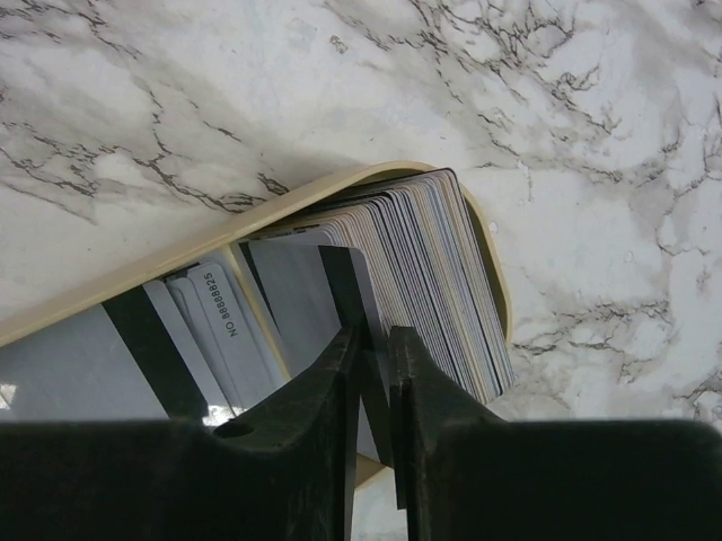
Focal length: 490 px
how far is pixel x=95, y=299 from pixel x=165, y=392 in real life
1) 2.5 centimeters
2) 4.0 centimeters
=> 2
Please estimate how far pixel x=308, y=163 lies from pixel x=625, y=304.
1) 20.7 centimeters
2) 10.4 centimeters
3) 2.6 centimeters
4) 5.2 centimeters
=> 1
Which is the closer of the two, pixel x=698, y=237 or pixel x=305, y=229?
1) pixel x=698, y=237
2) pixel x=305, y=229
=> 2
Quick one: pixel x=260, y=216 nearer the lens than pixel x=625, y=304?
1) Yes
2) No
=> 1
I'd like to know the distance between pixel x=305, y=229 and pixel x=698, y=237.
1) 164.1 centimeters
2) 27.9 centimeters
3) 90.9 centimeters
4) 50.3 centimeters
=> 2
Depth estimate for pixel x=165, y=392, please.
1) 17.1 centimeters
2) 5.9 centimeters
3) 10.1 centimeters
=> 1
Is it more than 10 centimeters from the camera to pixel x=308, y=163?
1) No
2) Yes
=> 2
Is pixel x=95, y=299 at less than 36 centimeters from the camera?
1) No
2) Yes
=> 2
